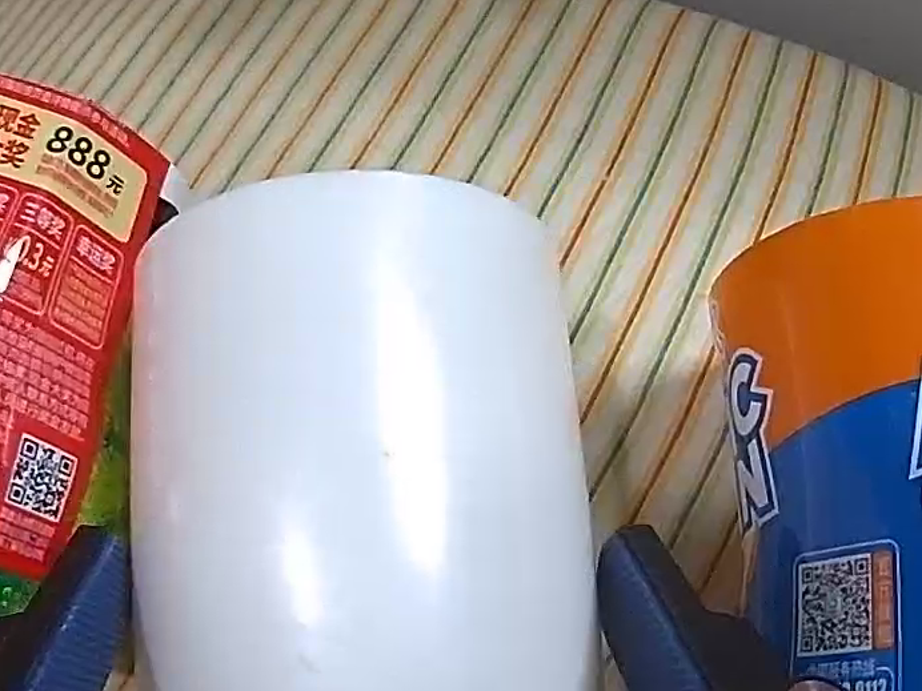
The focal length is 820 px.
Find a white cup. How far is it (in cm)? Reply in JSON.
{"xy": [369, 661], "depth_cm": 8.9}
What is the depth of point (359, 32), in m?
0.21
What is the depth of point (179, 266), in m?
0.11
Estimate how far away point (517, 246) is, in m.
0.11
